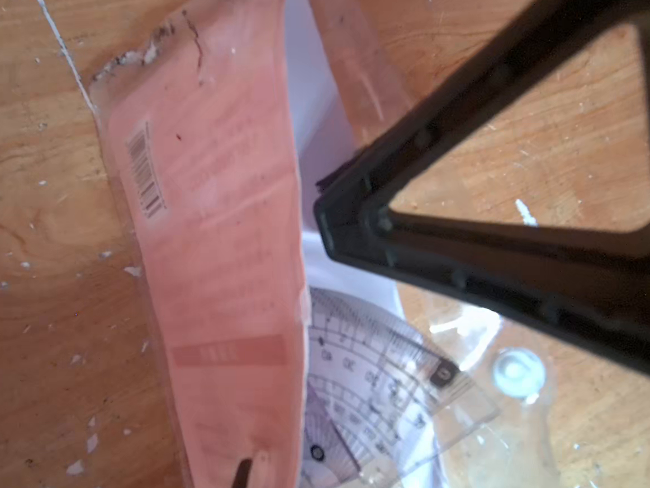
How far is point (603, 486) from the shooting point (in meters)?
0.184

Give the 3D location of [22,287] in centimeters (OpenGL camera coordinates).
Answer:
(-10.0, -1.3, -10.8)

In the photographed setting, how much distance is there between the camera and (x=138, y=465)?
0.112 metres

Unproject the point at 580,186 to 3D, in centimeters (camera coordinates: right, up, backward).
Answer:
(12.5, 2.6, -21.7)

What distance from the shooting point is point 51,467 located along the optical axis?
0.334 ft

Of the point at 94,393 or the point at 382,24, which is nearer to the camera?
the point at 94,393

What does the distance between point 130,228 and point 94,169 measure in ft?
0.078

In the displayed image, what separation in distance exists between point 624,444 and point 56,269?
0.824 ft

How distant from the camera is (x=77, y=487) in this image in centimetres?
10.4

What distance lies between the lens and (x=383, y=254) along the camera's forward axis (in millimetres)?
95

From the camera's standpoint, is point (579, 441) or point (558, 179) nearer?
point (579, 441)

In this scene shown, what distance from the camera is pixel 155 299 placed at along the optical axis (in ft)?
0.403

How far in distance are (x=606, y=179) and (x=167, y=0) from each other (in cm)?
22.8

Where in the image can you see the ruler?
(413, 451)

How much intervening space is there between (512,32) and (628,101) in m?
0.225

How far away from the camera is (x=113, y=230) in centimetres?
12.3

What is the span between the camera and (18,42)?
122 mm

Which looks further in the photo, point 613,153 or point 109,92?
point 613,153
